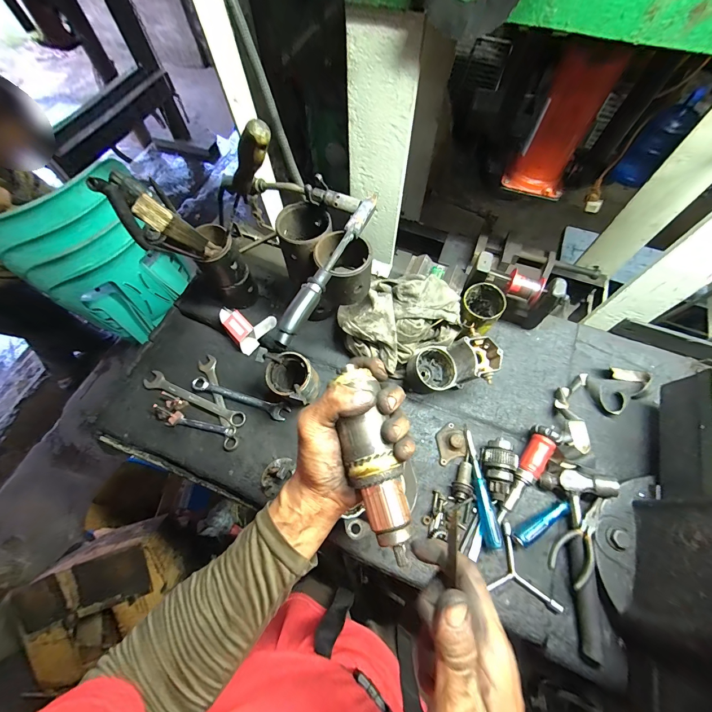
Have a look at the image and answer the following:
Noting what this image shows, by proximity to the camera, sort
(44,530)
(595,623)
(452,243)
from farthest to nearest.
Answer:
(44,530)
(452,243)
(595,623)

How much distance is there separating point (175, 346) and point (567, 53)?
35.55 inches

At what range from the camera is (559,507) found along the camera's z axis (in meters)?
0.52

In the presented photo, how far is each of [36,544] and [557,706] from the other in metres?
2.02

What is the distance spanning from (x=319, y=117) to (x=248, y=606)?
210.1 cm

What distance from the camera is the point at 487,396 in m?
0.62

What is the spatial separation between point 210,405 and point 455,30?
72.2 cm

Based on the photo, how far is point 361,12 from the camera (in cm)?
47.6

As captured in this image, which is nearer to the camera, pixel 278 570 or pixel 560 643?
pixel 278 570

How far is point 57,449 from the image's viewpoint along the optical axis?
4.784 ft

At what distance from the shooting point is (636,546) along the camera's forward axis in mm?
479

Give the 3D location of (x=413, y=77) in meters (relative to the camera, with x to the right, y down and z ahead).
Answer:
(0.096, -0.462, 0.524)

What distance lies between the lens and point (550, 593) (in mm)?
488

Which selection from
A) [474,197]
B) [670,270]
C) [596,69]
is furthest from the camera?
[474,197]

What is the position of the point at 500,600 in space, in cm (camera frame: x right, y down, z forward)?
(22.0, 37.3, 48.3)

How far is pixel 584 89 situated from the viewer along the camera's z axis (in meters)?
0.55

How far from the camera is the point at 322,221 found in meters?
0.53

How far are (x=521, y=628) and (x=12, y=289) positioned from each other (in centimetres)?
188.0

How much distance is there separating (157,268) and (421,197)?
37.86 inches

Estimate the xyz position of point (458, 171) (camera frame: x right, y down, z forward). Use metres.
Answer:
(0.744, -1.331, 2.287)

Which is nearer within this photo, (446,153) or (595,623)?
(595,623)

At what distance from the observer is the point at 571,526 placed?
1.652 ft

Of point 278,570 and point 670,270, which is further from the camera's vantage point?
point 670,270
